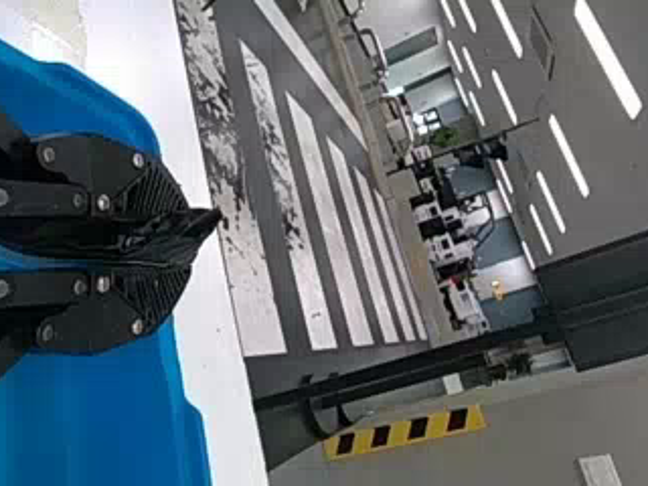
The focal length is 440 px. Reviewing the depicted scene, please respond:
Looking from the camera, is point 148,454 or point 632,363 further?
point 632,363

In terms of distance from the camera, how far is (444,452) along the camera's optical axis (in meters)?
2.010

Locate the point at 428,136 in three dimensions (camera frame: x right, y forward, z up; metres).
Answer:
(2.224, 9.347, 2.273)

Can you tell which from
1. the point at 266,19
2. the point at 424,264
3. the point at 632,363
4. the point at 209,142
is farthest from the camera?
the point at 424,264

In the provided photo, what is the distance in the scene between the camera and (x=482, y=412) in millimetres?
1982

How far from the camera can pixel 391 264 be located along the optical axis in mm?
5702

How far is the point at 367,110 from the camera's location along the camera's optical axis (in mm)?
7271

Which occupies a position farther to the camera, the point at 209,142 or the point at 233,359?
the point at 209,142

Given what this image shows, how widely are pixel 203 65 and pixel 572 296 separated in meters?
2.160

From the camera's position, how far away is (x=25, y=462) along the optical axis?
0.237 m

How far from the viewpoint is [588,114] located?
4.843 meters

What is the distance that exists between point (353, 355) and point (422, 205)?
6735 millimetres

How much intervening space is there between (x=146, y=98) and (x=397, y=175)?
6.831 m

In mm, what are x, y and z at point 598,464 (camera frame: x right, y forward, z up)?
(1123, 1776, -910)

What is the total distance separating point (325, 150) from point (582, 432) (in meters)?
3.305

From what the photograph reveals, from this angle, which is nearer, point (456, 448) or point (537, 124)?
point (456, 448)

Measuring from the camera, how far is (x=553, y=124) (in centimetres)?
608.4

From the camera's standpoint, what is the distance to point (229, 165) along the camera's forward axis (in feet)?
7.667

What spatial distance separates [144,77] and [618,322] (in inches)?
54.54

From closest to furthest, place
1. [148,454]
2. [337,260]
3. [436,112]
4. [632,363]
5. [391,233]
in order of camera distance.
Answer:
[148,454]
[632,363]
[337,260]
[391,233]
[436,112]

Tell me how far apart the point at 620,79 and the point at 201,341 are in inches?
181.91

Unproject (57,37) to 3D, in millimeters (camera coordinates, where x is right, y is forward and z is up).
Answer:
(-226, 371, 174)

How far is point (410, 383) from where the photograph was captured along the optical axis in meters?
2.177
